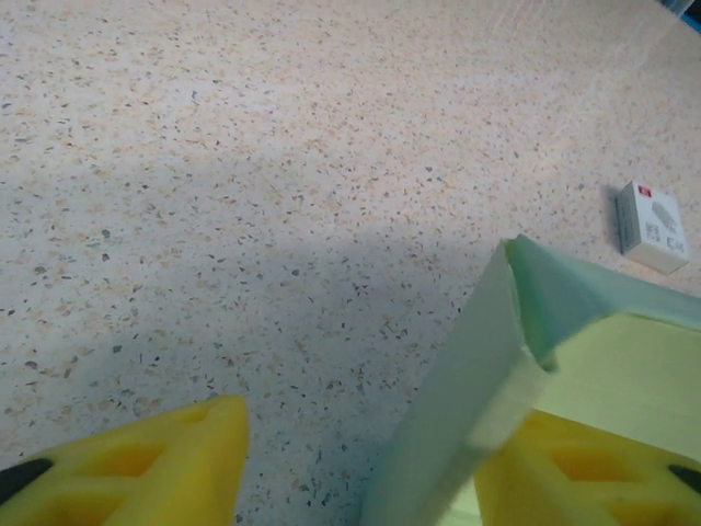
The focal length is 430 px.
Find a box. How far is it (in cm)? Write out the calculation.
Pixel: (653, 241)
Edge pixels: (620, 235), (680, 219)
Apparent size = √((680 − 620)² + (235 − 219)²) = 62 px
Physical size ≈ 3.7 cm
Distance = focal length × physical size / apparent size = 430 × 3.7 / 62 = 25.7 cm
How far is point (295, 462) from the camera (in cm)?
14.5
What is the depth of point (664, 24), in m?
0.513
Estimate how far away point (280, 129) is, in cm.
23.8
